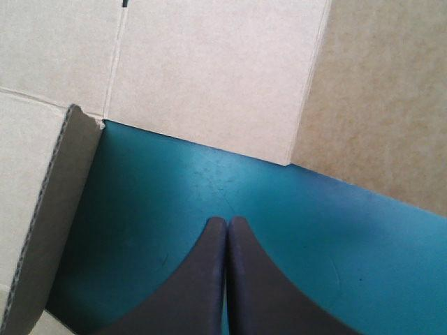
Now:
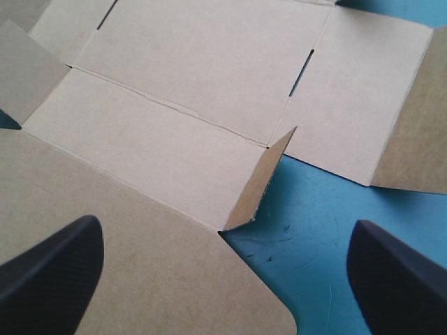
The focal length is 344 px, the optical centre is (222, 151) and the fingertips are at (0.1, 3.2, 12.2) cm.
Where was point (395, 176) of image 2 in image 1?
[332, 149]
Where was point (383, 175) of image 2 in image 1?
[310, 146]
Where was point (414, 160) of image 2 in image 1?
[365, 117]
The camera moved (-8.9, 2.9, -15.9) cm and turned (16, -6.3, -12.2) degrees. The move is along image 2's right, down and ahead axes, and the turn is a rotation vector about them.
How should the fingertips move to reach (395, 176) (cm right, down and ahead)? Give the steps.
In image 1: (332, 149)
Lens distortion: small
Corrected for the turn = (332, 149) rotated by (-16, 6.3, 12.2) degrees = (369, 279)
Disparity in y = 279 - 176 = 103 px
Pixels from centre = 279 - 151 = 128 px
Depth = (focal length * move down - pixels from centre * move ahead) / disparity = (344 * 2.9 - 128 * (-15.9)) / 103 = (997.6 - (-2035.2)) / 103 = 3032.8 / 103 = 29.4 cm
Right of the camera = (x - centre x) * depth / focal length = (395 - 222) * 29.4 / 344 = 14.8 cm
Down from the camera = (y - centre y) * depth / focal length = (176 - 151) * 29.4 / 344 = 2.1 cm
From the fingertips = (right, down, depth) - fingertips = (14.8, 2.1, 29.4) - (0.1, 3.2, 12.2) = (14.7, -1.1, 17.2) cm
Is that point where the fingertips would close? no
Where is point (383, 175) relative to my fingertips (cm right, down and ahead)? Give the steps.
In image 1: (310, 146)
Lens distortion: small
Corrected for the turn = (310, 146) rotated by (-16, 6.3, 12.2) degrees = (345, 270)
Disparity in y = 270 - 175 = 95 px
Pixels from centre = 270 - 151 = 119 px
Depth = (focal length * move down - pixels from centre * move ahead) / disparity = (344 * 2.9 - 119 * (-15.9)) / 95 = (997.6 - (-1892.1)) / 95 = 2889.7 / 95 = 30.4 cm
Right of the camera ~ 14.0 cm
Down from the camera ~ 2.1 cm
From the fingertips = (right, down, depth) - fingertips = (14.0, 2.1, 30.4) - (0.1, 3.2, 12.2) = (13.9, -1.1, 18.2) cm
Is that point where the fingertips would close? no
